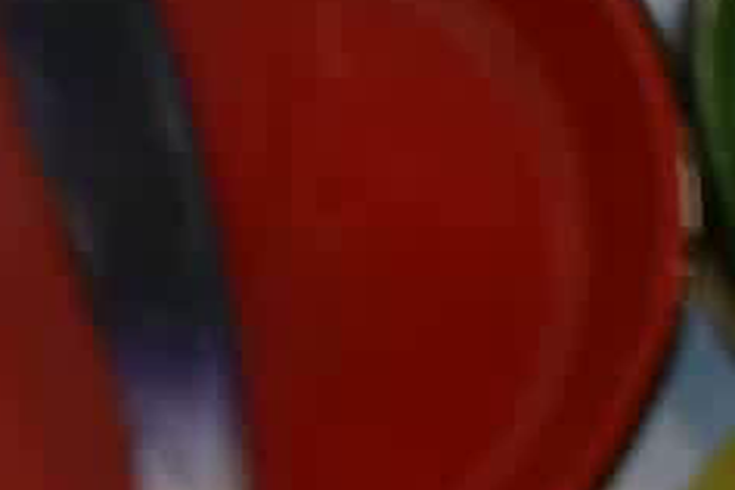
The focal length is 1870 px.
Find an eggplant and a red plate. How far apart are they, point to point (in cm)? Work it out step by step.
Eggplant: at (97, 79), depth ≈ 42.8 cm
Red plate: at (420, 54), depth ≈ 47.2 cm
Difference across the image ≈ 7.1 cm
Depth difference = 47.2 - 42.8 = 4.4 cm
Straight-line distance = √(difference across the image² + depth difference²) = √(7.1² + 4.4²) = 8.4 cm
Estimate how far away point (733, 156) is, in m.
0.425
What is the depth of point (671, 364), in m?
0.406
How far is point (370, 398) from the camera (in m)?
0.441
